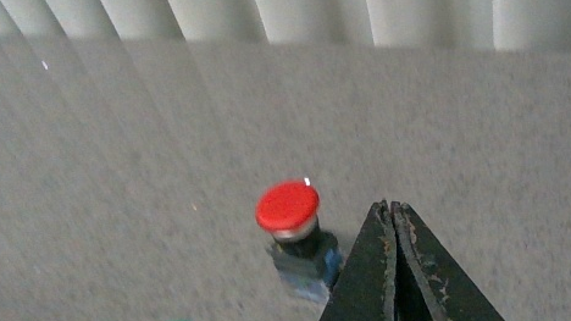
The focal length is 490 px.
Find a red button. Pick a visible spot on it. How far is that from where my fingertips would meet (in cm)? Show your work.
Where the fingertips would meet: pixel (371, 217), depth ≈ 10.0 cm
Red button: pixel (288, 205), depth ≈ 28.2 cm
Forward = object depth − fingertip depth = 28.2 − 10.0 = 18.2 cm
Right of the fingertips ≈ -3.4 cm
Down from the fingertips ≈ 3.4 cm
Straight-line distance = √(forward² + right² + down²) = √(18.2² + (-3.4)² + 3.4²) = 18.8 cm
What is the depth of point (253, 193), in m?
0.418
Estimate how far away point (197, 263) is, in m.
0.367
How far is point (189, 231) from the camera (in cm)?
39.8
